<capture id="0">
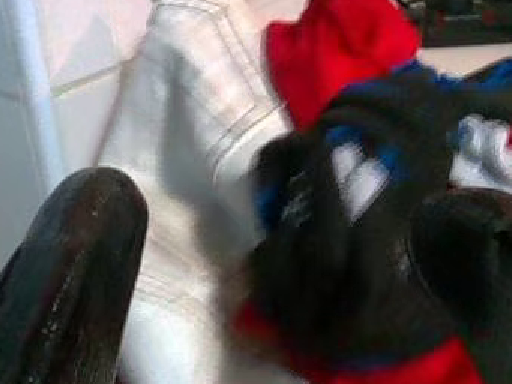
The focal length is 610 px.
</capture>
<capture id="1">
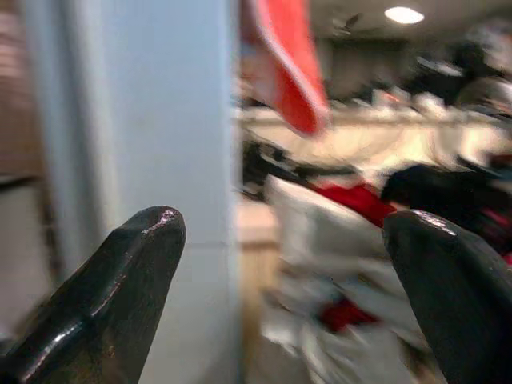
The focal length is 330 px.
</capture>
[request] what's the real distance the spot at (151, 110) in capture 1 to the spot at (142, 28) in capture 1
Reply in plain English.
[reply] The distance from the spot at (151, 110) in capture 1 to the spot at (142, 28) in capture 1 is 8 cm.
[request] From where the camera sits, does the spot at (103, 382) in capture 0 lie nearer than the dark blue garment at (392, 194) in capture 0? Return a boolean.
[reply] true
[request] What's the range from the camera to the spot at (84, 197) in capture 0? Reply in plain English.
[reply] The distance from the camera to the spot at (84, 197) in capture 0 is 9 cm.
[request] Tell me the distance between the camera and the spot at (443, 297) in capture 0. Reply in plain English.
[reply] The scene depth at the spot at (443, 297) in capture 0 is 10 cm.
